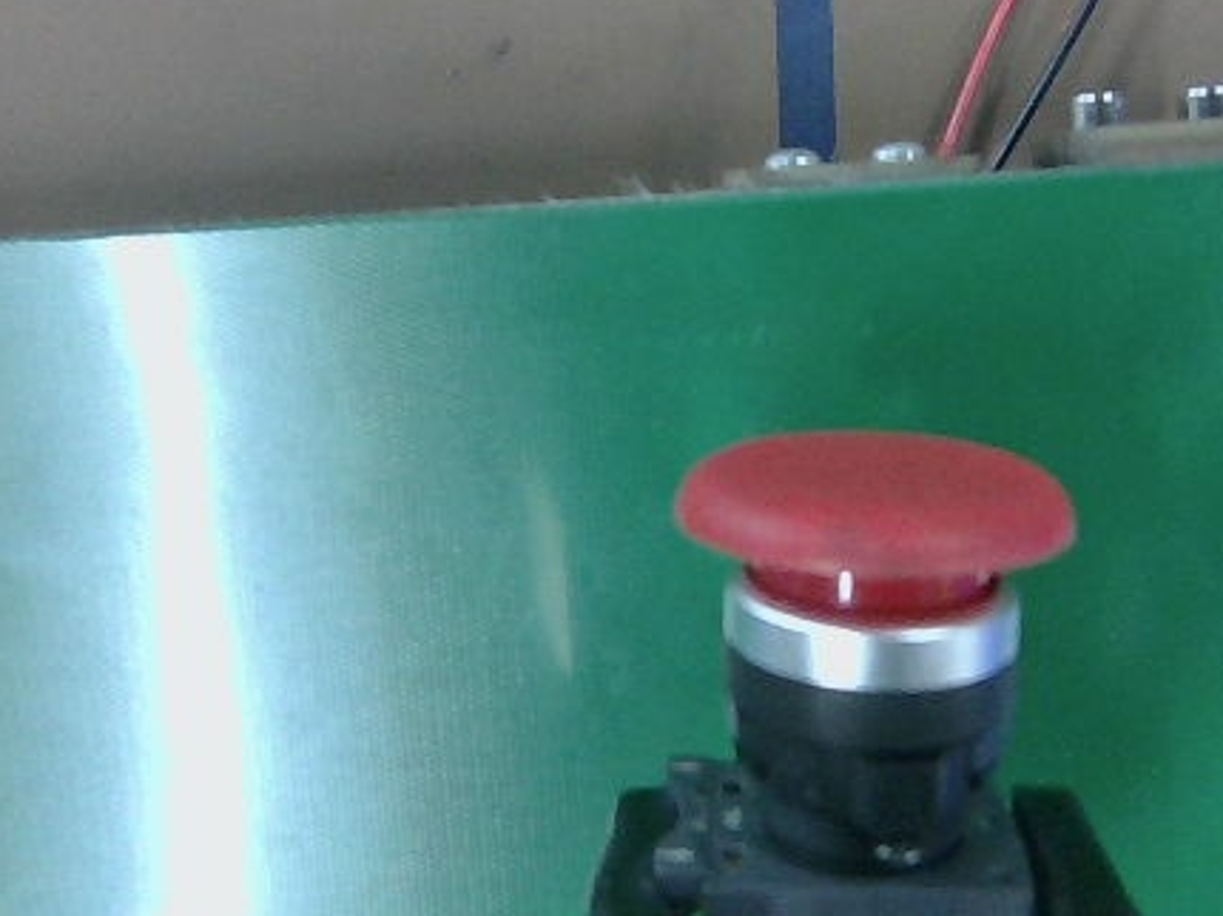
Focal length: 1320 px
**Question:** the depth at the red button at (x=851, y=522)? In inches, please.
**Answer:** 5.3 in

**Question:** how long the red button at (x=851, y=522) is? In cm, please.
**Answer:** 4.2 cm

